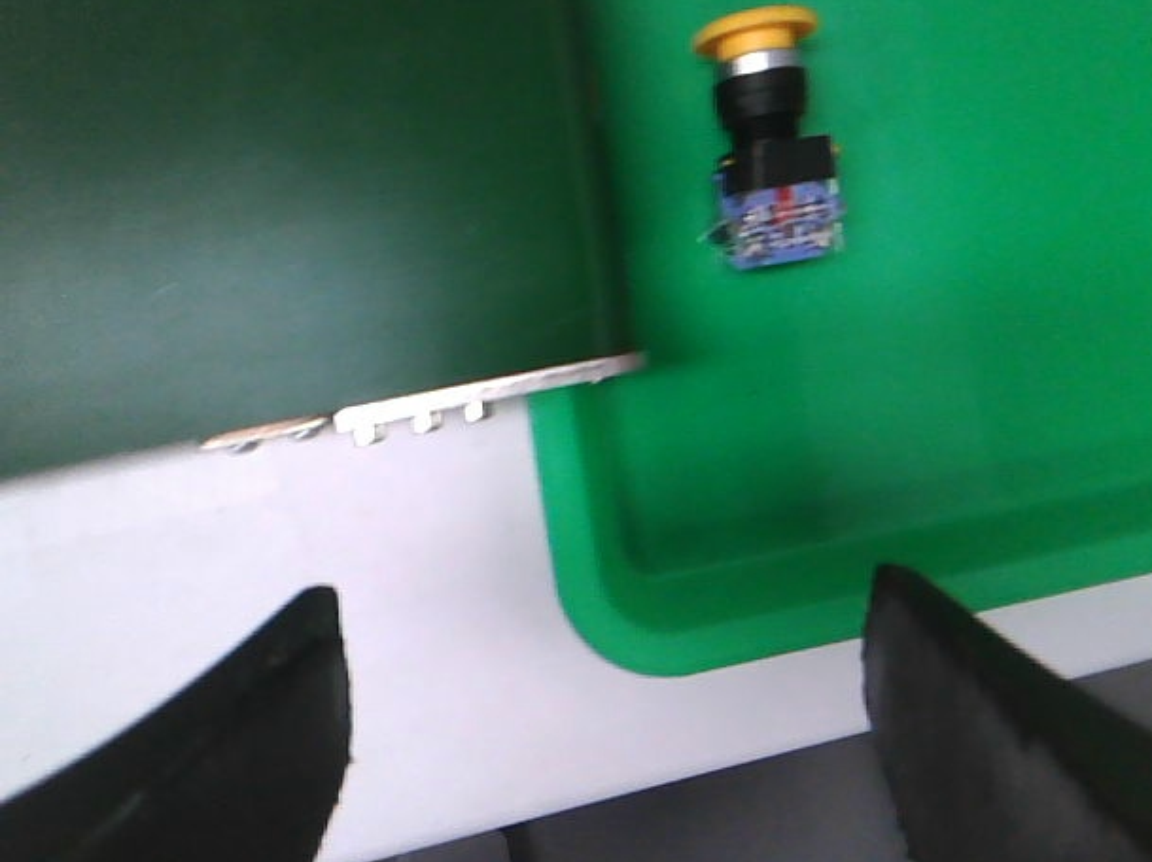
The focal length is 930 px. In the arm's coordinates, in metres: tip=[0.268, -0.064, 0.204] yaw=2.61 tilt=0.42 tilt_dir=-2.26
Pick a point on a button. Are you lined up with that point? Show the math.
Button: pixel (767, 142)
Where the gripper would land: (580, 529)
Gap right in the picture ≈ 0.060 m
Gap up in the picture ≈ 0.117 m
Picture right, in the arm's axes = (cos(yaw), sin(yaw)) = (cos(2.61), sin(2.61)) = (-0.862, 0.507)
Picture up, in the arm's axes = (-sin(yaw), cos(yaw)) = (-0.507, -0.862)
Move = gap right * picture right + gap up * picture up = 0.060 * (-0.862, 0.507) + 0.117 * (-0.507, -0.862) = (-0.111, -0.070) m
New position = tip + move = (0.268, -0.064) + (-0.111, -0.070) = (0.157, -0.134) m
Distance to move = sqrt((-0.111)^2 + (-0.070)^2) = 0.131 m
Lined up (within 0.02 m)? 0.131 >= 0.02, so no
